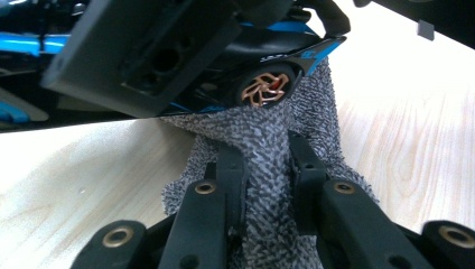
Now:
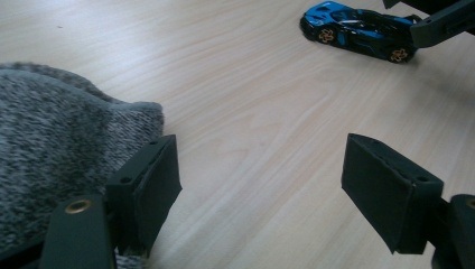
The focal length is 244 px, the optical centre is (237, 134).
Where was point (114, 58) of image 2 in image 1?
out of view
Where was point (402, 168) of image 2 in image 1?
on the gripper
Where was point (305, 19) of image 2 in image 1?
out of view
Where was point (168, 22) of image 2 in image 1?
out of view
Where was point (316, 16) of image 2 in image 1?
out of view
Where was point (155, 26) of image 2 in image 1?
out of view
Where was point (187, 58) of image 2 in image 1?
out of view
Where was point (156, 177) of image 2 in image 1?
on the gripper
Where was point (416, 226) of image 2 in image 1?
on the gripper
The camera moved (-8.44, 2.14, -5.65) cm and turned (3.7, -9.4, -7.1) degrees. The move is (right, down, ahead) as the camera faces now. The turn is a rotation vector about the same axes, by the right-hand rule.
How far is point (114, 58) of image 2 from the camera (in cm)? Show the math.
In image 1: out of view, so can't triangulate
Depth ≈ 23.2 cm
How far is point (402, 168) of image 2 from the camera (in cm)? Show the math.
In image 1: it moves with the camera, so can't triangulate
Depth ≈ 7.0 cm
